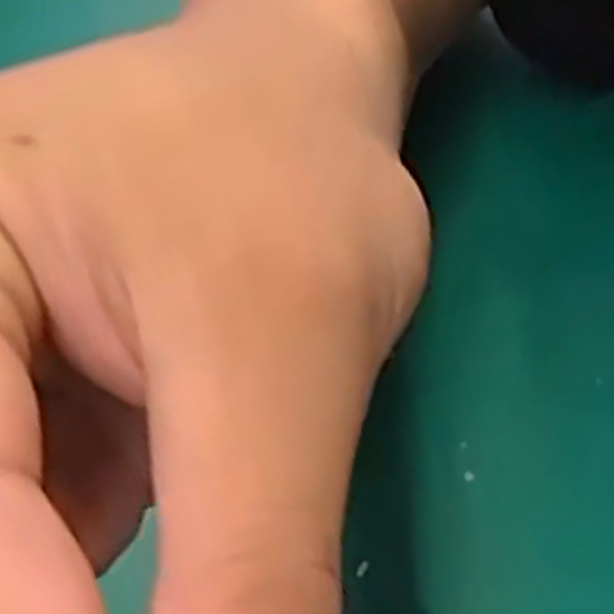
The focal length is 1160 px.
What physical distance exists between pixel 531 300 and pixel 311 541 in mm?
218

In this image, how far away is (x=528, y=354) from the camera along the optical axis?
1.047ft

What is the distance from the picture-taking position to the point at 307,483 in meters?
0.127

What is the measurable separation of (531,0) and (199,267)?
0.242 metres

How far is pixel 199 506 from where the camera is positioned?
12.5 centimetres

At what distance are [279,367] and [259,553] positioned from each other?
0.067 ft

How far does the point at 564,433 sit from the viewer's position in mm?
299

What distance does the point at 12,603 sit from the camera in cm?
11.0

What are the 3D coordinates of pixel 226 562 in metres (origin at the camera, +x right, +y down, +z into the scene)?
(-0.008, 0.027, 0.121)

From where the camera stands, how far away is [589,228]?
350 millimetres

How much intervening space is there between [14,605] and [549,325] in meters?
0.238

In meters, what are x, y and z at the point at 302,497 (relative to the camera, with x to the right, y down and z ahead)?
(-0.001, 0.021, 0.126)

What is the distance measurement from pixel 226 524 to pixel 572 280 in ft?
0.767

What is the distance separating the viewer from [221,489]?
12.5cm

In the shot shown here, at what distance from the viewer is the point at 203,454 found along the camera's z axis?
127mm

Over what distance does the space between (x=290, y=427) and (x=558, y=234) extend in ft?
0.779

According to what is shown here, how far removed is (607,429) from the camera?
29.8 cm

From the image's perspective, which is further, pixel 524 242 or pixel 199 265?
pixel 524 242

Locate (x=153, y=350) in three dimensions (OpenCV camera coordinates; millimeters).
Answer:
(-17, 5, 134)
